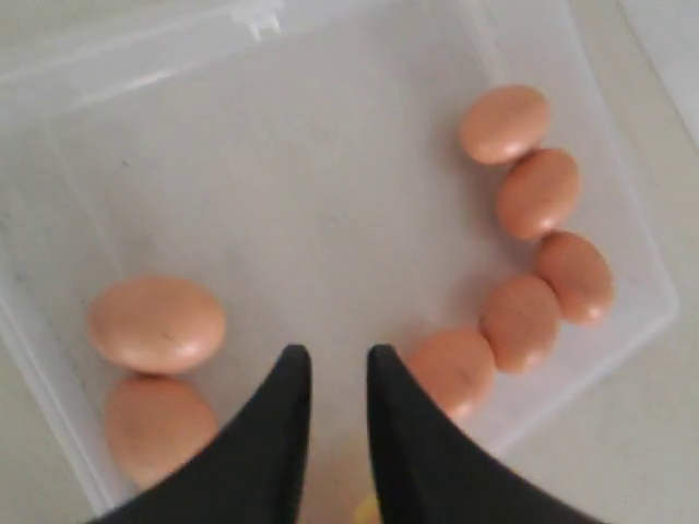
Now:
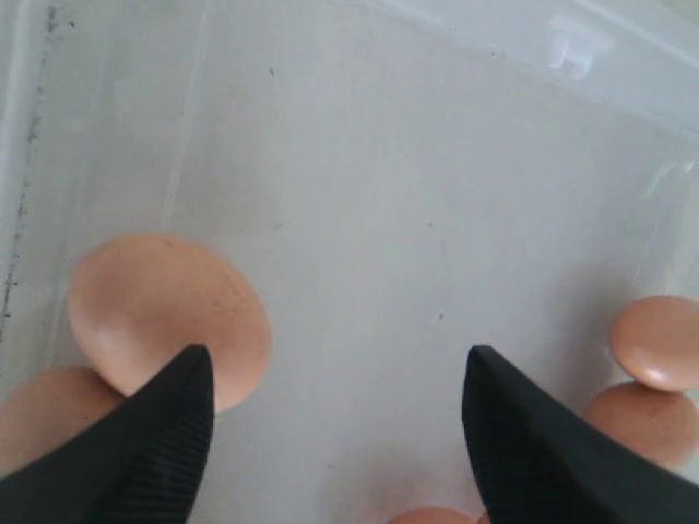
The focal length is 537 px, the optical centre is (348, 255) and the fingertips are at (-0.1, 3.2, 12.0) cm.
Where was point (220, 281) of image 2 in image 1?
[163, 286]
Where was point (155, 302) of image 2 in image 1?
[133, 316]
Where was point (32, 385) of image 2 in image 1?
[109, 398]
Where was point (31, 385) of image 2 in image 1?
[109, 399]
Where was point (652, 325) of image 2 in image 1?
[481, 121]
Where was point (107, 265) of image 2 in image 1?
[96, 312]
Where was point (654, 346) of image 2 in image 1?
[492, 134]
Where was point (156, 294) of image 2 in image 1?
[131, 311]
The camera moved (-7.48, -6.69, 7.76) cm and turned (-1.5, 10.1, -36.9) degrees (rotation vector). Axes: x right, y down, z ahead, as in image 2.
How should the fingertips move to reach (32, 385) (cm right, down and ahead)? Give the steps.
In image 1: (109, 398)
Lens distortion: small
Without the rotation = (109, 398) rotated by (1.5, -10.1, 36.9) degrees = (-48, 177)
Shift in y = 177 - 385 = -208 px
Pixels from centre = 177 - 255 = -78 px
Depth = (focal length * move down - pixels from centre * move ahead) / shift = (537 * (-6.69) - (-78) * 7.76) / (-208) = (-3592.53 - (-605.28)) / (-208) = -2987.25 / (-208) = 14.4 cm
Right of the camera = (x - centre x) * depth / focal length = (32 - 348) * 14.4 / 537 = -8.5 cm
Down from the camera = (y - centre y) * depth / focal length = (385 - 255) * 14.4 / 537 = 3.5 cm
Offset = (right, down, depth) - fingertips = (-8.5, 3.5, 14.4) - (-0.1, 3.2, 12.0) = (-8.4, 0.3, 2.4) cm
Between the fingers? no
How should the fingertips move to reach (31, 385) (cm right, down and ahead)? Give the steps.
In image 1: (109, 399)
Lens distortion: small
Without the rotation = (109, 399) rotated by (1.5, -10.1, 36.9) degrees = (-49, 178)
Shift in y = 178 - 385 = -207 px
Pixels from centre = 178 - 255 = -77 px
Depth = (focal length * move down - pixels from centre * move ahead) / shift = (537 * (-6.69) - (-77) * 7.76) / (-207) = (-3592.53 - (-597.52)) / (-207) = -2995.01 / (-207) = 14.5 cm
Right of the camera = (x - centre x) * depth / focal length = (31 - 348) * 14.5 / 537 = -8.6 cm
Down from the camera = (y - centre y) * depth / focal length = (385 - 255) * 14.5 / 537 = 3.5 cm
Offset = (right, down, depth) - fingertips = (-8.6, 3.5, 14.5) - (-0.1, 3.2, 12.0) = (-8.5, 0.3, 2.5) cm
Between the fingers? no
